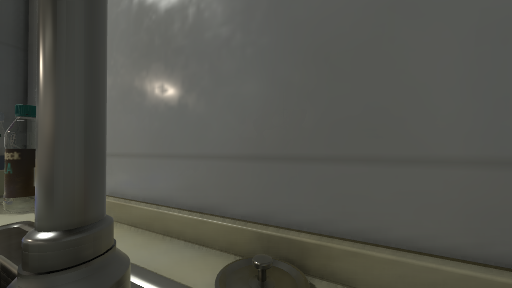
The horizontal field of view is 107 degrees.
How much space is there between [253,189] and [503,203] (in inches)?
8.40

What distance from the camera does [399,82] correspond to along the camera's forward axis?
0.17m

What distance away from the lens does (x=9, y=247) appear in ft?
0.82

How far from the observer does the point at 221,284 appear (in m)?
0.16

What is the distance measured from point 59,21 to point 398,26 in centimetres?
24.2

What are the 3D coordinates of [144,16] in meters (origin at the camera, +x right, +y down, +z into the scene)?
(-0.196, -0.224, 0.335)

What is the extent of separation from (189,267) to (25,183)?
1.446 feet

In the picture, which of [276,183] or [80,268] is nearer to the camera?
[80,268]

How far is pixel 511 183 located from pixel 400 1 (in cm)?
17.4

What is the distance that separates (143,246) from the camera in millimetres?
252

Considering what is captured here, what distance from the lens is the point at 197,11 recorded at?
28.2 cm

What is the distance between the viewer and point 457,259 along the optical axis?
0.510 feet

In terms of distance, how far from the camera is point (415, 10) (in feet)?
0.56

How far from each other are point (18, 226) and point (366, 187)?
1.724 feet

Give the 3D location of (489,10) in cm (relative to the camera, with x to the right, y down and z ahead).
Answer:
(18.4, -10.5, 15.0)

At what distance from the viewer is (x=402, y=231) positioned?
173mm

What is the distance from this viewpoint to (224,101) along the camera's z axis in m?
0.26

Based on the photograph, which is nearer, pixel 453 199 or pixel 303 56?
pixel 453 199

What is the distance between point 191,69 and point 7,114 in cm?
64.4

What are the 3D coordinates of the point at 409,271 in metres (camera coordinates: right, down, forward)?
(0.126, 0.105, 0.157)

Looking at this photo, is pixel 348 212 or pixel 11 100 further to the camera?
pixel 11 100

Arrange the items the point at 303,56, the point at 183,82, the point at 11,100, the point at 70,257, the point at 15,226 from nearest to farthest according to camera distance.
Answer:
the point at 70,257
the point at 303,56
the point at 183,82
the point at 15,226
the point at 11,100

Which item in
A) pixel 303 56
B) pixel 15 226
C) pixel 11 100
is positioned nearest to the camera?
pixel 303 56
